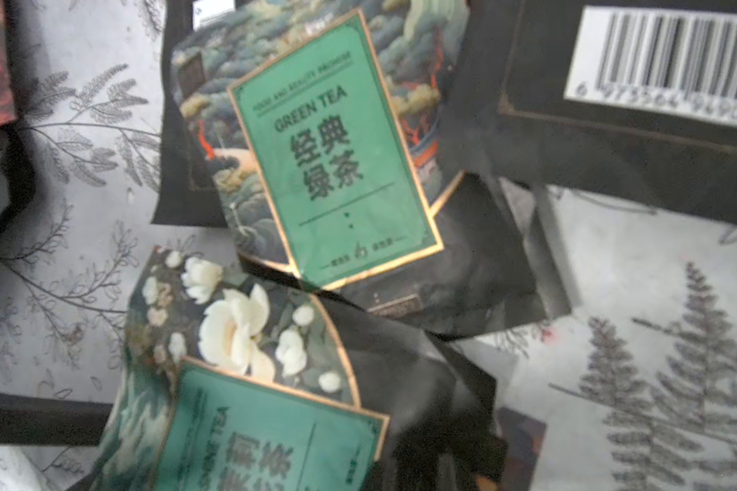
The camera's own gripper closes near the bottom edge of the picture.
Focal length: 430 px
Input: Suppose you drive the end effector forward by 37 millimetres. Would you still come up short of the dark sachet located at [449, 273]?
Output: no
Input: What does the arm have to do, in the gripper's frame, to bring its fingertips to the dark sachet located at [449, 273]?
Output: right by 6 millimetres, up by 40 millimetres and forward by 17 millimetres
